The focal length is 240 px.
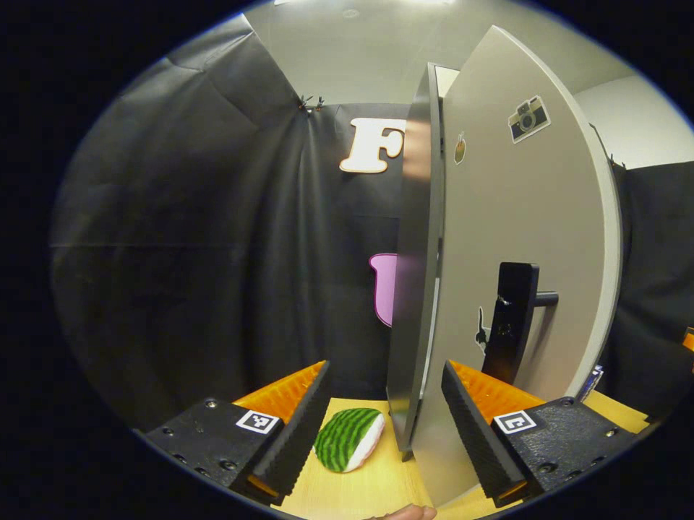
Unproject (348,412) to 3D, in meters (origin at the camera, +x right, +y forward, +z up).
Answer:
(-0.017, 0.476, -0.446)

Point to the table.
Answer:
(374,484)

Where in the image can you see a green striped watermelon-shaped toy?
(349, 439)

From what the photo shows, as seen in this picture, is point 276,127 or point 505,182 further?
point 276,127

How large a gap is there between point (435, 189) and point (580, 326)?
0.26 metres

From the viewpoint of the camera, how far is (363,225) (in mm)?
789

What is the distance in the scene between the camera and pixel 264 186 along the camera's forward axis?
0.58m

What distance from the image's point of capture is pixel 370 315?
0.80 m

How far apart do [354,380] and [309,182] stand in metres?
0.88

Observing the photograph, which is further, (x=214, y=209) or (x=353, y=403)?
(x=353, y=403)

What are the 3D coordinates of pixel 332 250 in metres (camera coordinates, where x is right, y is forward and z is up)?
(-0.052, 0.795, 0.038)

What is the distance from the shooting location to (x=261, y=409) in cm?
8.1

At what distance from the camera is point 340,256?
0.80m

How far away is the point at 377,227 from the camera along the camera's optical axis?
78.6cm

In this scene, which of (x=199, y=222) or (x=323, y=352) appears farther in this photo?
(x=323, y=352)

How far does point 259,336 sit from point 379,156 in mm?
807

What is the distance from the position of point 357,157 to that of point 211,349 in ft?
2.73

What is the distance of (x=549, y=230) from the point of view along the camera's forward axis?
5.06 inches

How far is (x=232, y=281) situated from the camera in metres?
0.47
